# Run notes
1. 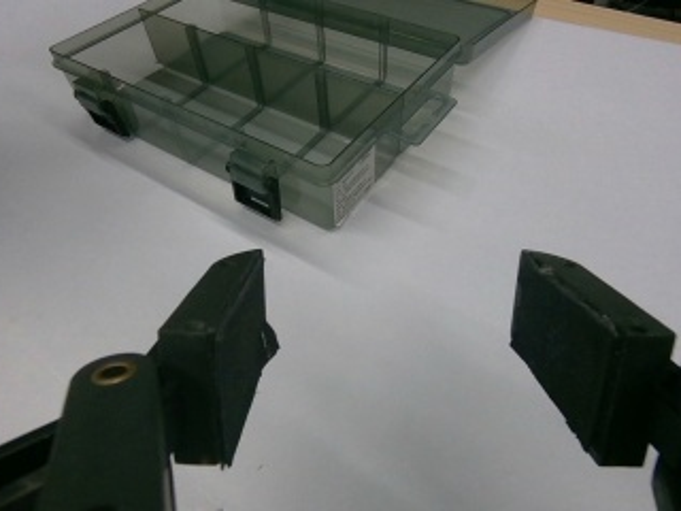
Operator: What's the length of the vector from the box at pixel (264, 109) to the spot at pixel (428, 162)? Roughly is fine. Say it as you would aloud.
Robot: one hundred eight millimetres
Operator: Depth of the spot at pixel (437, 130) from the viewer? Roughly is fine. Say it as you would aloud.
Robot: two hundred sixty-seven millimetres
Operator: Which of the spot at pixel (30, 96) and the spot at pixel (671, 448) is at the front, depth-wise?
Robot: the spot at pixel (671, 448)
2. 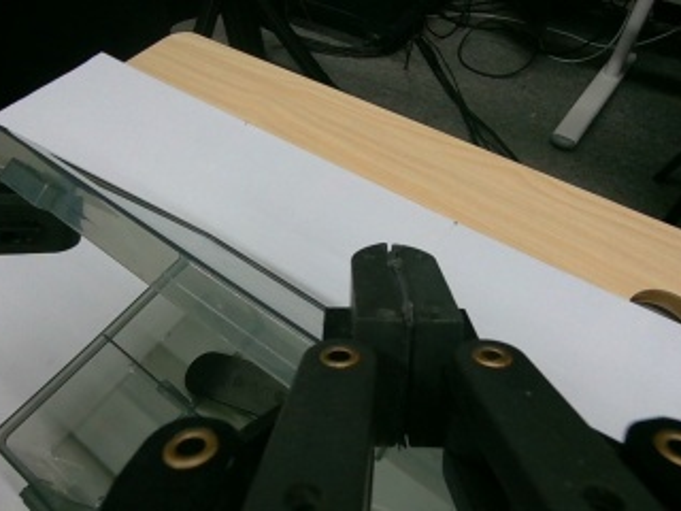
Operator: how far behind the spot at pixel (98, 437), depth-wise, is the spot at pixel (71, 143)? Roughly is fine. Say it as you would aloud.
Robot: one hundred forty-two millimetres
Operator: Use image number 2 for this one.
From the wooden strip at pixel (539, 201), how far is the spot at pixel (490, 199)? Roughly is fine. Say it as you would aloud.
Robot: thirty-eight millimetres
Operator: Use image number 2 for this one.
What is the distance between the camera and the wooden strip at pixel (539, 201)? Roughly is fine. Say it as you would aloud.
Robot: three hundred sixty millimetres
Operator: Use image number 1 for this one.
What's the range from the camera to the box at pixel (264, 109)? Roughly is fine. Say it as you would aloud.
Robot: two hundred eighty-four millimetres
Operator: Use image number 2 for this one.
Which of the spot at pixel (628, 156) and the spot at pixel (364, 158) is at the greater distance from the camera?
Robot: the spot at pixel (628, 156)
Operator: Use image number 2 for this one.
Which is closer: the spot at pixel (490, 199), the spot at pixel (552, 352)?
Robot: the spot at pixel (552, 352)
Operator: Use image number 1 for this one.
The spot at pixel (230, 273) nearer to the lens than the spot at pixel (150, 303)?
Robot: yep
